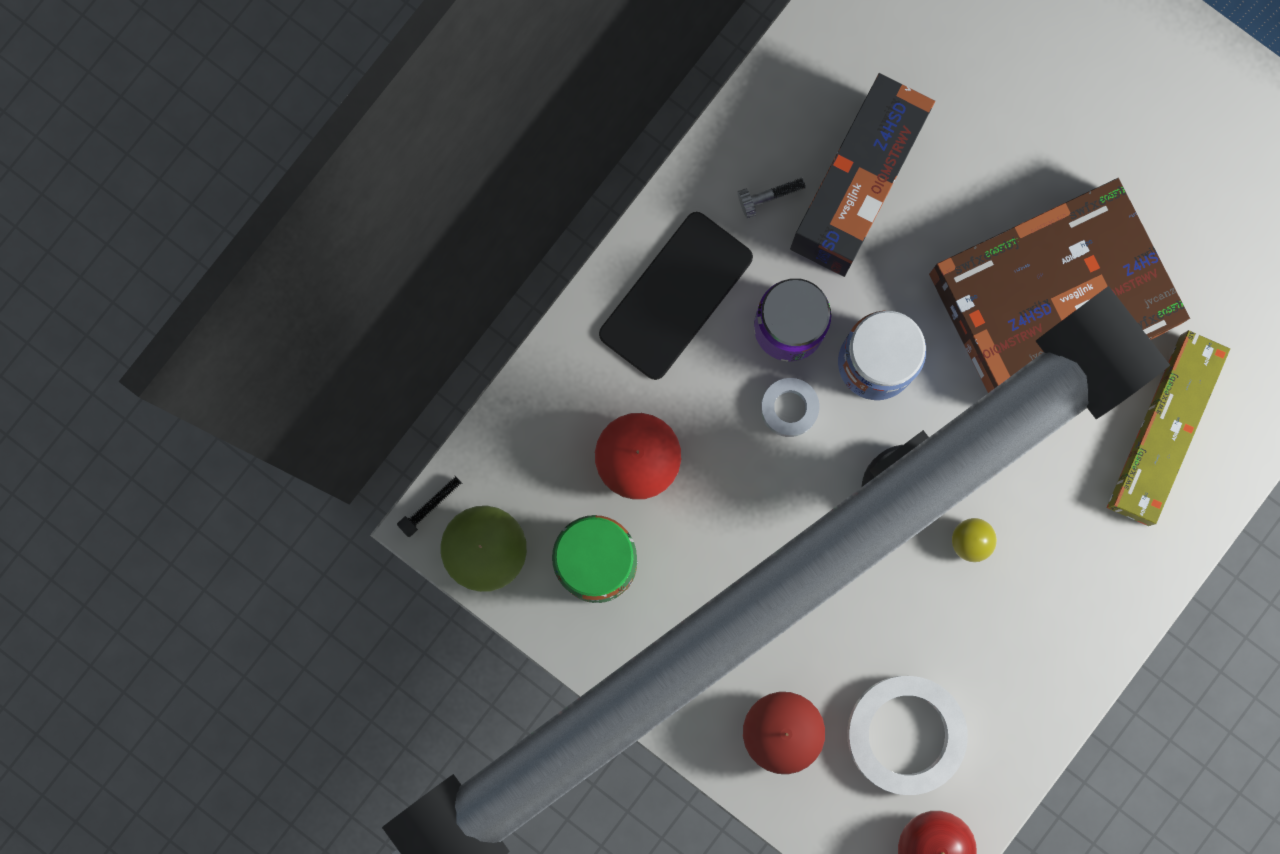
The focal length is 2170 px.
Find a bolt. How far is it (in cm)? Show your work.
Position in the image: (766, 196)
Opposite edges: (741, 205), (804, 184)
Apparent span = √((804 − 741)² + (205 − 184)²) = 66 px
Actual span ≈ 6.7 cm
Depth = focal length × actual span / apparent span = 2170 × 6.7 / 66 = 220.3 cm
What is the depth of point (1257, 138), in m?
2.155
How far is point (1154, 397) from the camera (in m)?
2.121
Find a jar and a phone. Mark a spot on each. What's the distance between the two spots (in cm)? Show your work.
Jar: at (792, 319), depth ≈ 204.1 cm
Phone: at (675, 295), depth ≈ 213.1 cm
Offset in the image plane ≈ 11.2 cm
Depth offset = 213.1 − 204.1 = 9.0 cm
Distance = √(offset in the image plane² + depth offset²) = √(11.2² + 9.0²) = 14.4 cm
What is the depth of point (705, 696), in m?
2.099
